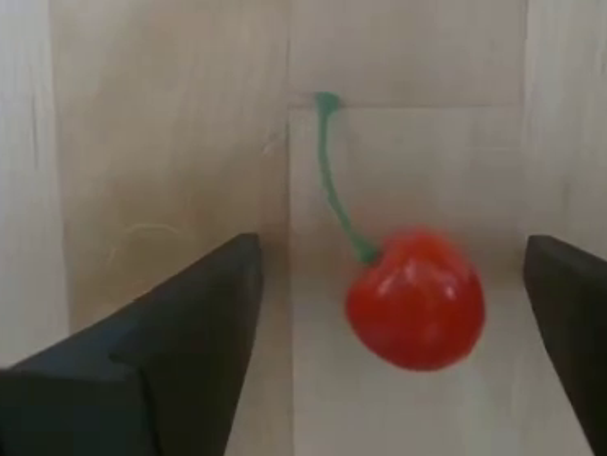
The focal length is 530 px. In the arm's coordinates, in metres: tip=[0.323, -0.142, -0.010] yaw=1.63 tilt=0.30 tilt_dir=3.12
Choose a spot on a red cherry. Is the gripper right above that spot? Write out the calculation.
Red cherry: pixel (415, 298)
Going straight down, the gripper lands at: (385, 264)
Error right in the picture ≈ 0.004 m
Error up in the picture ≈ -0.003 m
Picture right, in the arm's axes = (cos(yaw), sin(yaw)) = (cos(1.63), sin(1.63)) = (-0.059, 0.998)
Picture up, in the arm's axes = (-sin(yaw), cos(yaw)) = (-0.998, -0.059)
Move = error right * picture right + error up * picture up = 0.004 * (-0.059, 0.998) + (-0.003) * (-0.998, -0.059) = (0.003, 0.004) m
Goal = tip + move = (0.323, -0.142) + (0.003, 0.004) = (0.326, -0.138) m
Distance to move = sqrt(0.003^2 + 0.004^2) = 0.005 m
Lined up (within 0.02 m)? 0.005 < 0.02, so yes
